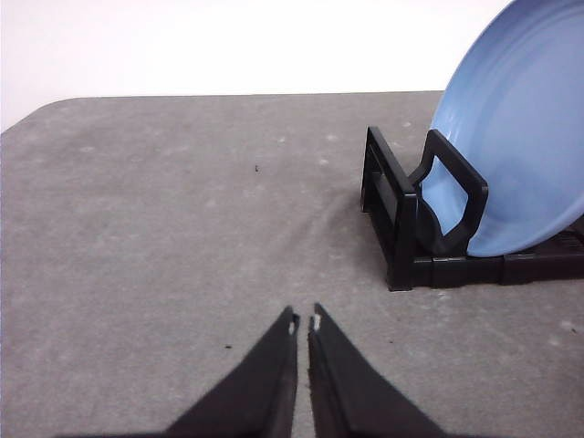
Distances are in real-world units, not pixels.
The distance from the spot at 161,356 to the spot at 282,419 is 8.6 in.
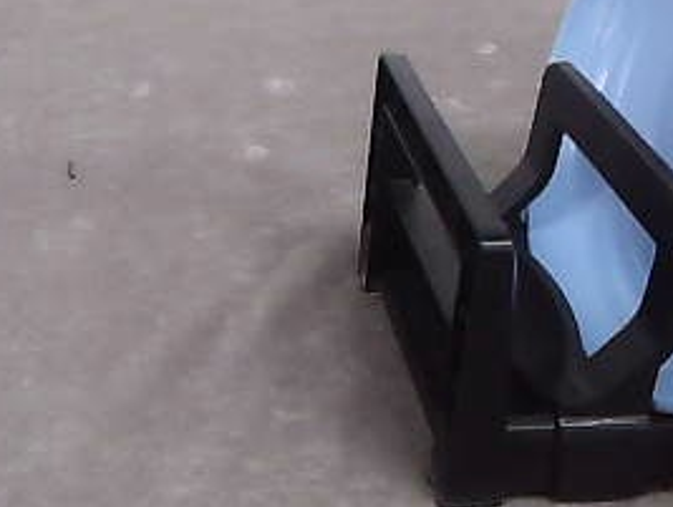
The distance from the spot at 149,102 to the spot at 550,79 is 9.2 in.
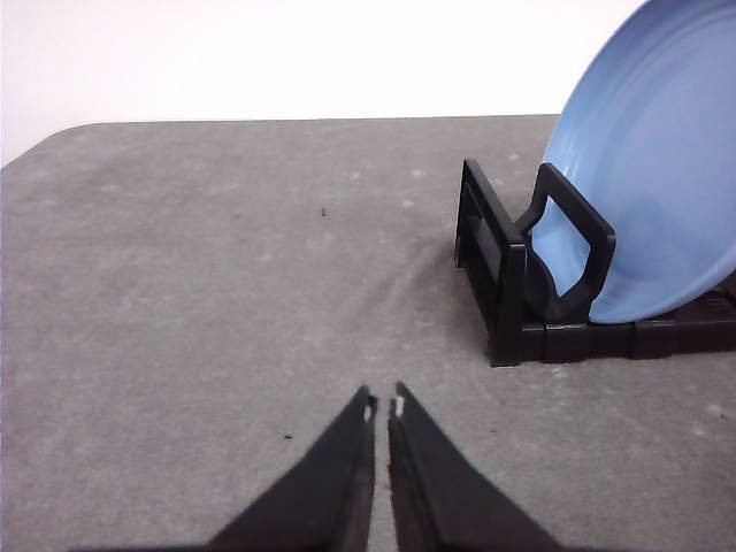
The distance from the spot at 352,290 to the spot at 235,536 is 12.9 in.
